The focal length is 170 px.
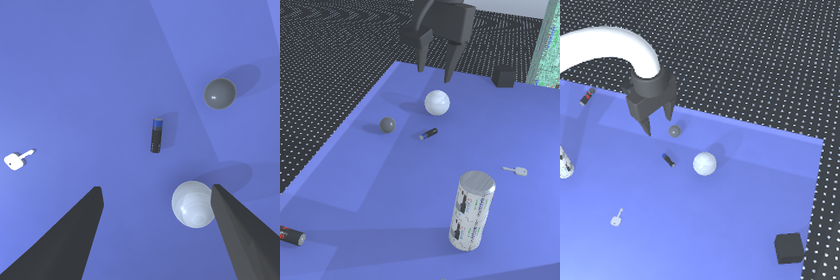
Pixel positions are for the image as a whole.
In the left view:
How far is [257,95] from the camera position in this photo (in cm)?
22.9

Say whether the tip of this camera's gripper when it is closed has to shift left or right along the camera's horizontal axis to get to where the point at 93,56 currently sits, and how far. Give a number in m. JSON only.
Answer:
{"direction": "left", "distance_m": 0.071}

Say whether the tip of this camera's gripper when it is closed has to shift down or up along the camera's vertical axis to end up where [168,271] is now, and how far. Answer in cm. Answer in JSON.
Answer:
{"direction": "down", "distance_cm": 24.1}

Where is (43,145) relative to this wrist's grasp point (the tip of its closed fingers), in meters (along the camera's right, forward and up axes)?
(-0.159, 0.175, 0.025)

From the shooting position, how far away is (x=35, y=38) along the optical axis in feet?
0.76

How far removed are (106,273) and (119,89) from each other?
373 millimetres

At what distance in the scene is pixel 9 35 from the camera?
23.3 centimetres

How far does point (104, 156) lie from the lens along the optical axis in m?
0.28

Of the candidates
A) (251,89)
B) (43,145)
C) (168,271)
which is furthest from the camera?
(168,271)

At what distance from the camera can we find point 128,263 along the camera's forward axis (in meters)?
0.35

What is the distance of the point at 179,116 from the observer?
0.25m

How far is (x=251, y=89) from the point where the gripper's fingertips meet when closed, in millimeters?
217

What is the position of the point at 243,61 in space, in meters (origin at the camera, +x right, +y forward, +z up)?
(0.137, 0.218, 0.105)

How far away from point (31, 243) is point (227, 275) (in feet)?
1.32

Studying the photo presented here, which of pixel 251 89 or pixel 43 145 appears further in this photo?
pixel 43 145

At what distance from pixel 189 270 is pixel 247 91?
0.36 metres

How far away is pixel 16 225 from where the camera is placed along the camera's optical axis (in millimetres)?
338

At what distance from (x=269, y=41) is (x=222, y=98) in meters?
0.10

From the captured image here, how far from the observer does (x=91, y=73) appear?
0.24 meters

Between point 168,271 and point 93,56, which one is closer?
point 93,56

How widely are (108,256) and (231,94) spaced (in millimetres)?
368

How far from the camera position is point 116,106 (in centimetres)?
25.1

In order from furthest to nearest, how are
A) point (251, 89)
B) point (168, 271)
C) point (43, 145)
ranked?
point (168, 271), point (43, 145), point (251, 89)

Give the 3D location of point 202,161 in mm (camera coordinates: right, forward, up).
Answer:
(101, 268, -35)

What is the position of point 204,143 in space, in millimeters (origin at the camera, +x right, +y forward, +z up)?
(99, 258, -5)

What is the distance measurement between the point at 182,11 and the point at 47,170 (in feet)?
1.00
